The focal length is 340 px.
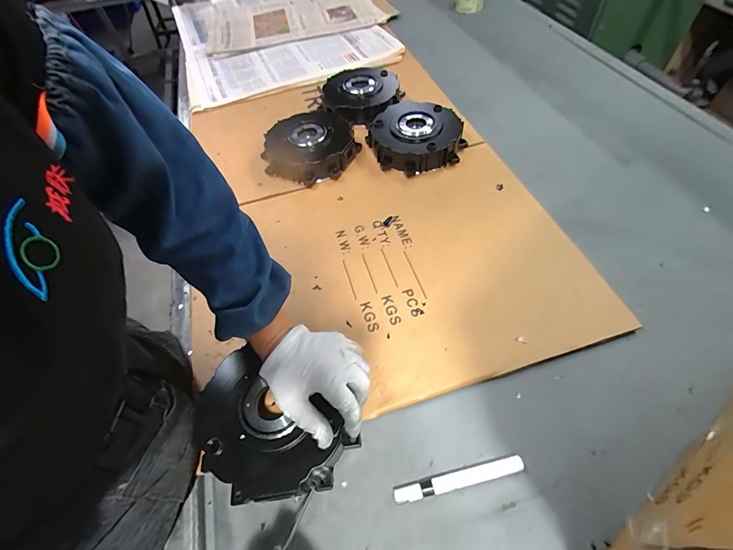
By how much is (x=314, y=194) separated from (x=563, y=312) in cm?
44.8

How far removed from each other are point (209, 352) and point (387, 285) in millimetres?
268

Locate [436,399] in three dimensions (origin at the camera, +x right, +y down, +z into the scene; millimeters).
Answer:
(86, 153, 425)

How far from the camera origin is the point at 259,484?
1.113 ft

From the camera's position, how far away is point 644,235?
533mm

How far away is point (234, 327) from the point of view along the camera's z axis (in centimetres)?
33.9

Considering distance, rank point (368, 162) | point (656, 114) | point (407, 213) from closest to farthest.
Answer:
point (407, 213)
point (368, 162)
point (656, 114)

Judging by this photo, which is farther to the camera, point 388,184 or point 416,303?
point 388,184

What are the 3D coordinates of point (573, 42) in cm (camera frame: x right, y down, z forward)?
(53.1, -59.9, 88.4)

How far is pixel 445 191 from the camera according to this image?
63.0 centimetres

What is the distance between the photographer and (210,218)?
313 mm

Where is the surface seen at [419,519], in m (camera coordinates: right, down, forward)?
(0.055, 0.255, 0.359)

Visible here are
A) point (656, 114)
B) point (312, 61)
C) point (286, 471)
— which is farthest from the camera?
point (312, 61)

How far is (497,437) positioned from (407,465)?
0.11 metres

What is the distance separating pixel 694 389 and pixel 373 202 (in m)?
0.51

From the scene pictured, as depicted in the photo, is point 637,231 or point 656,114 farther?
point 656,114

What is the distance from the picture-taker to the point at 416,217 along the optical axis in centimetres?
60.1

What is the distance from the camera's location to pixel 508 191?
604mm

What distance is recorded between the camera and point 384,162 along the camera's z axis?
648 millimetres

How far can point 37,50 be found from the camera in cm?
19.4

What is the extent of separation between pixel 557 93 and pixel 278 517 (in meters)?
1.05

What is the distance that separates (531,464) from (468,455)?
6.9 cm

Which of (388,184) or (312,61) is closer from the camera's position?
(388,184)
